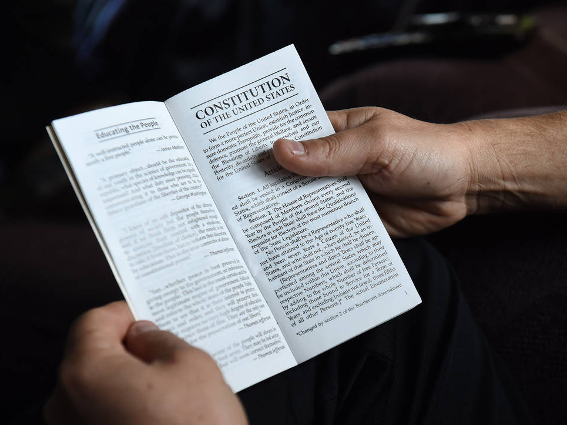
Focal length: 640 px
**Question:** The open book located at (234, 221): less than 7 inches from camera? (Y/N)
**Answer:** N

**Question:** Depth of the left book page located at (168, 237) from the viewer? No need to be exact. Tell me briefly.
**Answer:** 13 inches, roughly.

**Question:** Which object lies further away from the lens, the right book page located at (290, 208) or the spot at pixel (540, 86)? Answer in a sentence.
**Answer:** I'd go with the spot at pixel (540, 86).

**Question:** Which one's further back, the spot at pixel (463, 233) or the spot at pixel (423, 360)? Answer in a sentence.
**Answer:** The spot at pixel (463, 233) lies farther out.

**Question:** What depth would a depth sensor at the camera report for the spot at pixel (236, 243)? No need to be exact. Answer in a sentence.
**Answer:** The depth is 13 inches.

